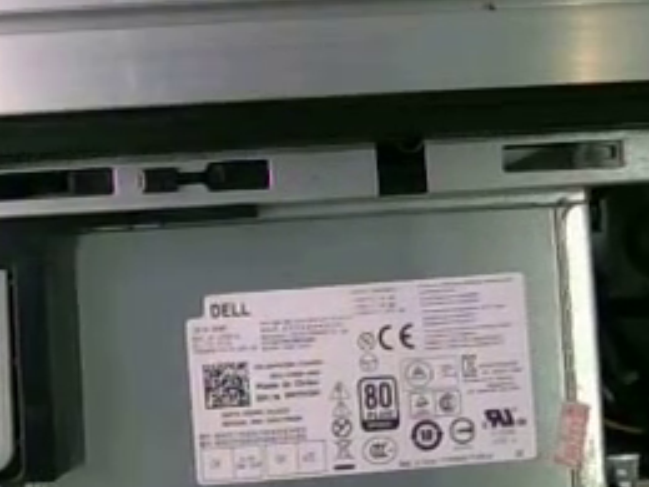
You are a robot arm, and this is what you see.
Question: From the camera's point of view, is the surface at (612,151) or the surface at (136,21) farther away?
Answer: surface at (136,21)

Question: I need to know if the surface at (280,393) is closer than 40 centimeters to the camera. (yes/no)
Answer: Yes.

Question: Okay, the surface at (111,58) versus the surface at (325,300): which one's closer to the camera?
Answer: surface at (325,300)

